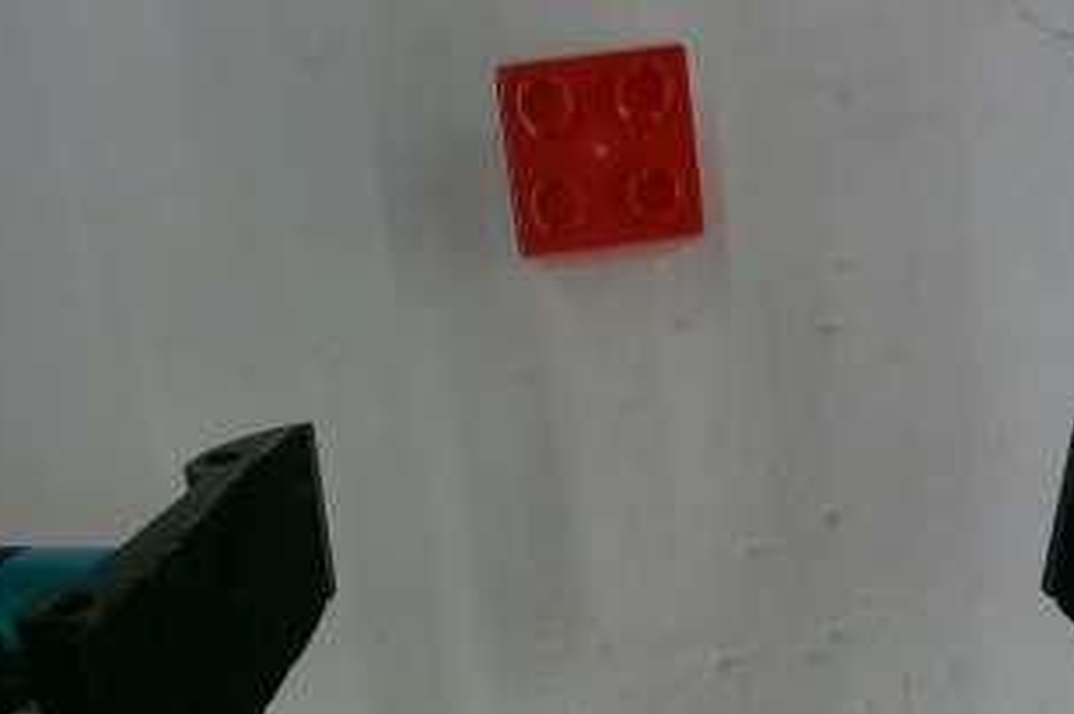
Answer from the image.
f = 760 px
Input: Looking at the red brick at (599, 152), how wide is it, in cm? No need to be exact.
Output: 3 centimetres
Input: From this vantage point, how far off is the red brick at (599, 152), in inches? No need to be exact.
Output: 5 inches
